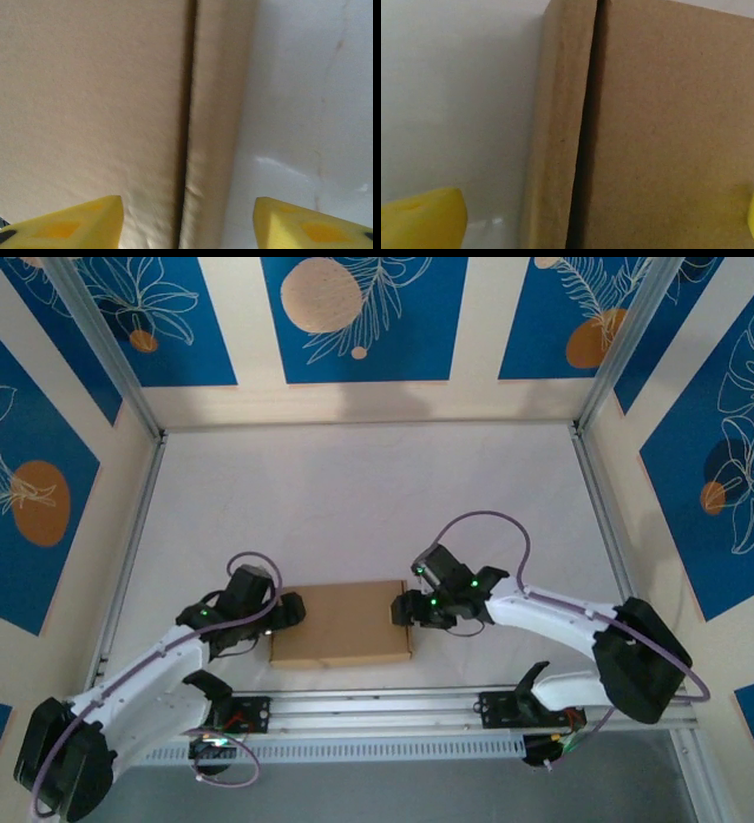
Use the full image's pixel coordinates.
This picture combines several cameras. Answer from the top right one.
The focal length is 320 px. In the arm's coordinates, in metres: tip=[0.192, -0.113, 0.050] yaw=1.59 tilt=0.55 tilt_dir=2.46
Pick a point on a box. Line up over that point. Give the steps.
Box: pixel (701, 140)
Where the gripper would land: (608, 203)
Gap right in the picture ≈ 0.024 m
Gap up in the picture ≈ 0.019 m
Picture right, in the arm's axes = (cos(yaw), sin(yaw)) = (cos(1.59), sin(1.59)) = (-0.019, 1.000)
Picture up, in the arm's axes = (-sin(yaw), cos(yaw)) = (-1.000, -0.019)
Move = gap right × picture right + gap up × picture up = 0.024 × (-0.019, 1.000) + 0.019 × (-1.000, -0.019) = (-0.019, 0.024) m
Target = tip + move = (0.192, -0.113) + (-0.019, 0.024) = (0.173, -0.089) m
Distance to move = √((-0.019)² + 0.024²) = 0.031 m
Lined up before the move (within 0.02 m)? 0.031 ≥ 0.02, so no
